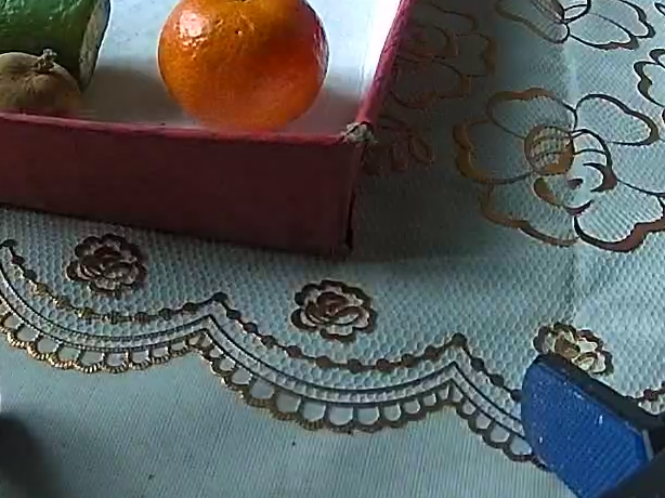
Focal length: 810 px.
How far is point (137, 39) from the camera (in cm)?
25.5
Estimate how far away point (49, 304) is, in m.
0.175
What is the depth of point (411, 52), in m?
0.251
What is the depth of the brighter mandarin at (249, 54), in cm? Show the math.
Physical size: about 4.4 cm
Endpoints: (157, 54), (327, 54)
Apparent size = 327 - 157 = 170 px
Depth = focal length * physical size / apparent size = 810 * 4.4 / 170 = 21.0 cm
